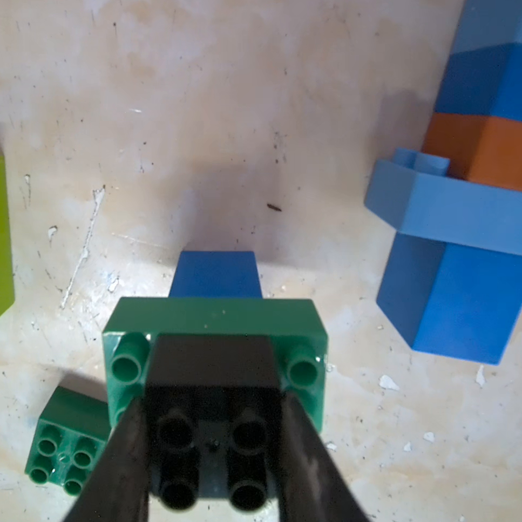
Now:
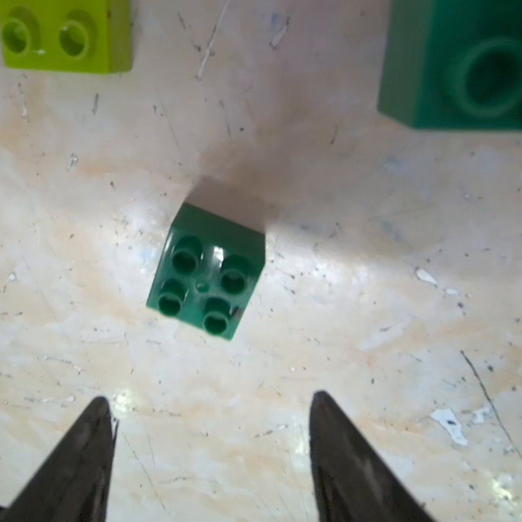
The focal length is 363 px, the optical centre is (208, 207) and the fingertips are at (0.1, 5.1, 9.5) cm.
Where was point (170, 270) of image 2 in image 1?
[38, 451]
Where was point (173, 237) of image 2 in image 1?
[38, 426]
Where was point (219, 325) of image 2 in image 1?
[76, 488]
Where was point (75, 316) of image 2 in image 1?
out of view
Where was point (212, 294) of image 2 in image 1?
[72, 464]
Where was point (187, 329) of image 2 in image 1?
[57, 488]
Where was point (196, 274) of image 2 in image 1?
[58, 451]
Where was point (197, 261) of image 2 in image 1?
[57, 444]
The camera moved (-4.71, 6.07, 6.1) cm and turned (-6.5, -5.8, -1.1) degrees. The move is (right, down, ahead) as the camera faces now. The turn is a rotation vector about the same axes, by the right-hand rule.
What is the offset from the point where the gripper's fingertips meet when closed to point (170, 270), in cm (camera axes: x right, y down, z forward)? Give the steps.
Match in image 1: (38, 451)
Lens distortion: small, but non-square pixels can throw off triangulation
Depth by eye ≈ 11.5 cm
Right of the camera = (x - centre x) * depth / focal length = (170 - 208) * 11.5 / 363 = -1.2 cm
Down from the camera = (y - centre y) * depth / focal length = (270 - 207) * 11.5 / 363 = 2.0 cm
From the fingertips = (right, down, depth) - fingertips = (-1.2, 2.0, 11.5) - (0.1, 5.1, 9.5) = (-1.3, -3.1, 2.0) cm
Is that point where the fingertips would close? no
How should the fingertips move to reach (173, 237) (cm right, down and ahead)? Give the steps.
Match in image 1: (38, 426)
Lens distortion: small, but non-square pixels can throw off triangulation
Depth by eye ≈ 11.3 cm
Right of the camera = (x - centre x) * depth / focal length = (173 - 208) * 11.3 / 363 = -1.1 cm
Down from the camera = (y - centre y) * depth / focal length = (237 - 207) * 11.3 / 363 = 0.9 cm
From the fingertips = (right, down, depth) - fingertips = (-1.1, 0.9, 11.3) - (0.1, 5.1, 9.5) = (-1.2, -4.2, 1.8) cm
Is that point where the fingertips would close? no
